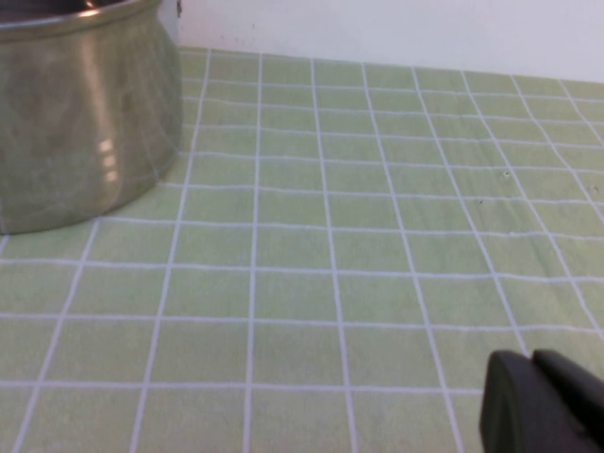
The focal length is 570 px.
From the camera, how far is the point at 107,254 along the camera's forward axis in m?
0.328

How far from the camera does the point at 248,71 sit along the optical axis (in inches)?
20.09

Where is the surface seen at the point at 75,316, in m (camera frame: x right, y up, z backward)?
(-0.114, -0.040, -0.293)

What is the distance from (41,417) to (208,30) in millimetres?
387

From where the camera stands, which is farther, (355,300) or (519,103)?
(519,103)

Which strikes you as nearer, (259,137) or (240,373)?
(240,373)

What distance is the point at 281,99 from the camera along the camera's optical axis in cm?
48.1

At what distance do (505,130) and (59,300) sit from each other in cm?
37.0

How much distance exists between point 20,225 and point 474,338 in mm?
261

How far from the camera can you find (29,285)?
305mm

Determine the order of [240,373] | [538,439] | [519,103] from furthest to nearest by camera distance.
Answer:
1. [519,103]
2. [240,373]
3. [538,439]

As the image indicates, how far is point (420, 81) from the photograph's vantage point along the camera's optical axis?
1.743 feet

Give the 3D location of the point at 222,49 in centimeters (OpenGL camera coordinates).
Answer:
(-7.3, 17.7, -53.6)

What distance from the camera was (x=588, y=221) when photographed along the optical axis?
1.324ft

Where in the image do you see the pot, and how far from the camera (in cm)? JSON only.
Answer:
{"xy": [80, 105], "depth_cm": 30.2}

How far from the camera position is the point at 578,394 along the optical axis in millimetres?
96

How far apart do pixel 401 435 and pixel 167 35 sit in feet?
0.851

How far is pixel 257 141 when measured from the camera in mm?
432
